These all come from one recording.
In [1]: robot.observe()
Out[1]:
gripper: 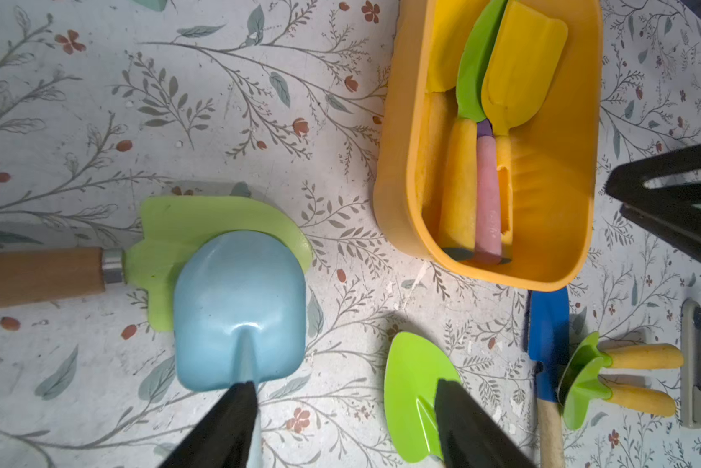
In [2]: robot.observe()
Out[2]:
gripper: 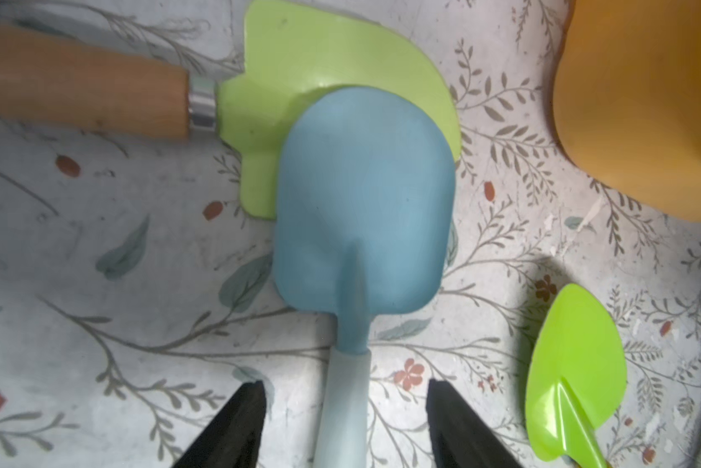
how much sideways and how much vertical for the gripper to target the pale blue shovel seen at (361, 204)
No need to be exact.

right by 1 cm; up by 5 cm

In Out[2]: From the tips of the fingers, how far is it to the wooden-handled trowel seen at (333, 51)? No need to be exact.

around 12 cm

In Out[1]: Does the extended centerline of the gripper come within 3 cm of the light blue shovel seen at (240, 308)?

no

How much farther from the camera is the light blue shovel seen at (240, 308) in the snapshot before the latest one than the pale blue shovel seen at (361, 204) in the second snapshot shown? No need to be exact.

5 cm

